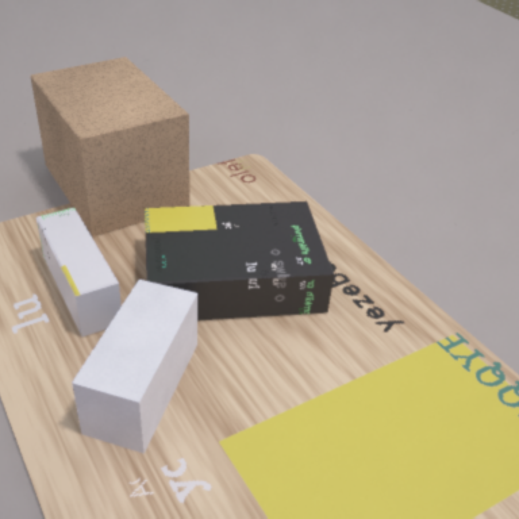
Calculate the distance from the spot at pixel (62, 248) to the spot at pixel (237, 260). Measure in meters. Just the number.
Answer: 0.086
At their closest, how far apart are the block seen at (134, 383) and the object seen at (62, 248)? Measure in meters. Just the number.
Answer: 0.011
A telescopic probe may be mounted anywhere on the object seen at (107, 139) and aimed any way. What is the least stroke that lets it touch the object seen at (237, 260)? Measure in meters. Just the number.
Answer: 0.022
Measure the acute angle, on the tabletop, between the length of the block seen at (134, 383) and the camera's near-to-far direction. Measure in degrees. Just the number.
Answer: 13
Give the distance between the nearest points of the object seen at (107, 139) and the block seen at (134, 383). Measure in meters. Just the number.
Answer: 0.082
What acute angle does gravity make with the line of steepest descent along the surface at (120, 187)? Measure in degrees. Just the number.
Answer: 0
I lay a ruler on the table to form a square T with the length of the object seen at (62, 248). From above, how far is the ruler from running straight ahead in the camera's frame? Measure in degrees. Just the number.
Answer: 60
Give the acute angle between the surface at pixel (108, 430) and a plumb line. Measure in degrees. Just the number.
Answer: 0
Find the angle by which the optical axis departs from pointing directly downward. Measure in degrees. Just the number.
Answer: 51
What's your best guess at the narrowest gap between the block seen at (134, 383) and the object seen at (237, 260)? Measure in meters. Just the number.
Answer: 0.004
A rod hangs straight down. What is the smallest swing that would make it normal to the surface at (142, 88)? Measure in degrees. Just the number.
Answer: 0
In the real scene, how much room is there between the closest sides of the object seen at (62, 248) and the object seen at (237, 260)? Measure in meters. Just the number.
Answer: 0.013
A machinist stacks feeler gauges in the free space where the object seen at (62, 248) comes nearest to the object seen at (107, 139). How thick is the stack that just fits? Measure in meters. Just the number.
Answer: 0.011
